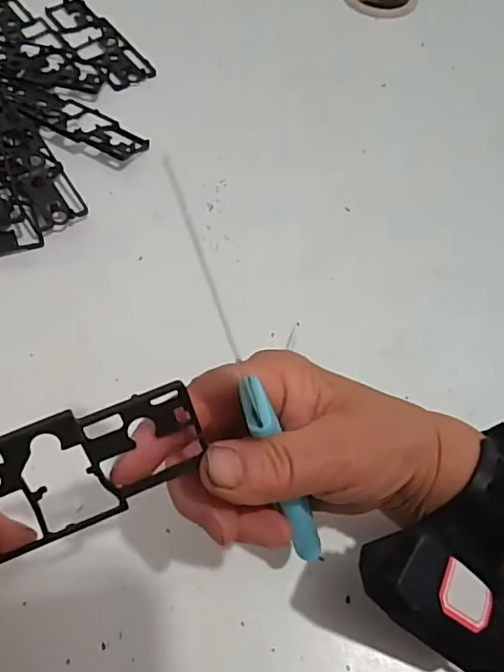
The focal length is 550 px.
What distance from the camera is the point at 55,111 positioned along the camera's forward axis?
40.3 centimetres

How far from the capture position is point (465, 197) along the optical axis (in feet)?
1.348

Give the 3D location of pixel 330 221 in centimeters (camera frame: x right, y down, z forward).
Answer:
(5.5, -8.0, 39.1)

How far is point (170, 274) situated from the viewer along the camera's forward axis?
0.357 meters

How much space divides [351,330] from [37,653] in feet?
0.791

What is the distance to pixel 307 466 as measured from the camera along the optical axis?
190 millimetres

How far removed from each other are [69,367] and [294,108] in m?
0.274

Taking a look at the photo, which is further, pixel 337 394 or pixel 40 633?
pixel 40 633

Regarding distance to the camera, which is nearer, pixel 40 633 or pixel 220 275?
pixel 40 633

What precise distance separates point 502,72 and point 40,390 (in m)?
0.456

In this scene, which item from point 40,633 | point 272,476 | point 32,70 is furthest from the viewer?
point 32,70

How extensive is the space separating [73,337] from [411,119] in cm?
31.5

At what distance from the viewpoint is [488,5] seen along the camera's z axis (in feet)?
1.775

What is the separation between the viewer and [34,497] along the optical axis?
0.176 m

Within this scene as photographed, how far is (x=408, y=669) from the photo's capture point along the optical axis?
25.5 centimetres

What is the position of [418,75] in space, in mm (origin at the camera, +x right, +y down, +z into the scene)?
(139, -218, 478)

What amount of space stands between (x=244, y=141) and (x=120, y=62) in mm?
129

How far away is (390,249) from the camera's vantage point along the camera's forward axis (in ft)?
1.260

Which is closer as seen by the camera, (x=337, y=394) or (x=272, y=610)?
(x=337, y=394)

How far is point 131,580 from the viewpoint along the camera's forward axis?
10.38 inches

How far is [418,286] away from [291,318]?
0.092 metres

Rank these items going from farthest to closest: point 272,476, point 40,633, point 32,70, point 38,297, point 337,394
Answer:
point 32,70
point 38,297
point 40,633
point 337,394
point 272,476

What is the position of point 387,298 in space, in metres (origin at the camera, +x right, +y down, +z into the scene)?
(0.088, -0.024, 0.363)
